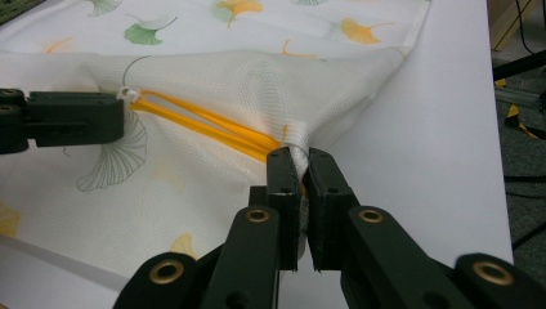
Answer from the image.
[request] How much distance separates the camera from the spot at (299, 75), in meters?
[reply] Looks like 0.146 meters.
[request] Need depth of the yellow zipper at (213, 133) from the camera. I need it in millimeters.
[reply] The depth is 143 millimeters.
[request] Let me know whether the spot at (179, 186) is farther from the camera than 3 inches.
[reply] yes
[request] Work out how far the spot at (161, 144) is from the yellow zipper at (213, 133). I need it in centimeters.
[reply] That's roughly 4.2 centimeters.
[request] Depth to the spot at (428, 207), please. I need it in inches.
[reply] It's about 6.9 inches away.
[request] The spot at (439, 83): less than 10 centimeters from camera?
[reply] no
